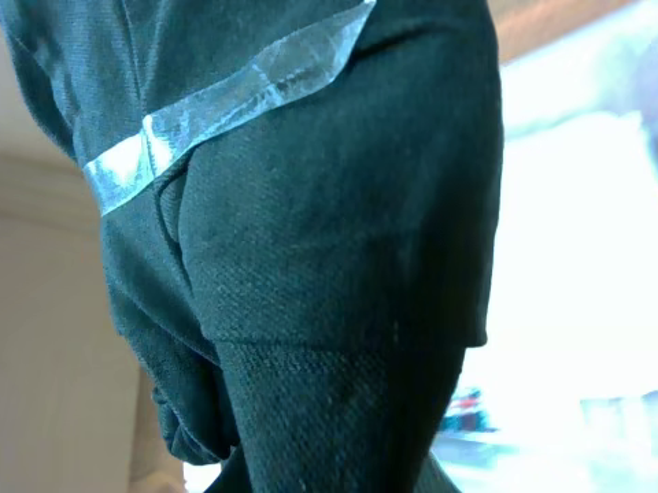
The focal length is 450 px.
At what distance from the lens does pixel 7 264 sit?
0.793m

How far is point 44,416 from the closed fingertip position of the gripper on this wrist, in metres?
0.899

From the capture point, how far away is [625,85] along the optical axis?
34.2cm

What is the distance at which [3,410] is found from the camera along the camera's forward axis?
2.476 ft

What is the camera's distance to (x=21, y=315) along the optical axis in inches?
31.23

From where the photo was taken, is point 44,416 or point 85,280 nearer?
point 44,416

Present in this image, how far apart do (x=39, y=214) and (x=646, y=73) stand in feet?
3.080

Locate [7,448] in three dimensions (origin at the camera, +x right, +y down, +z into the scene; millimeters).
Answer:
(-535, 337, 749)

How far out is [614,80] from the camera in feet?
1.142

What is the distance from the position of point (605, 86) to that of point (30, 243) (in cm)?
91.0

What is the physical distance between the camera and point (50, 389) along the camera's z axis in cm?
80.4

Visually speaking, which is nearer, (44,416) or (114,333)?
(44,416)

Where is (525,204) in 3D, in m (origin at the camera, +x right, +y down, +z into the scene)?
(0.165, -0.035, 0.366)

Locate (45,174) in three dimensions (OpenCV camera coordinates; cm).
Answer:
(-54.1, -13.8, 85.7)

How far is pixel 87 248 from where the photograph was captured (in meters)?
0.886

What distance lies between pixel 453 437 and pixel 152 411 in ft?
2.141

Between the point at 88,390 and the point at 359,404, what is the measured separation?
93.1 centimetres

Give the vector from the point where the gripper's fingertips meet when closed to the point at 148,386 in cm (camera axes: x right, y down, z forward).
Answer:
(-35.1, 23.8, 77.4)

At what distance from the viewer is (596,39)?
36.5cm

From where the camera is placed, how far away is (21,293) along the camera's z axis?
2.621 ft

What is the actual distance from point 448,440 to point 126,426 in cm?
72.3

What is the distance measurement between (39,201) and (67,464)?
1.586 ft
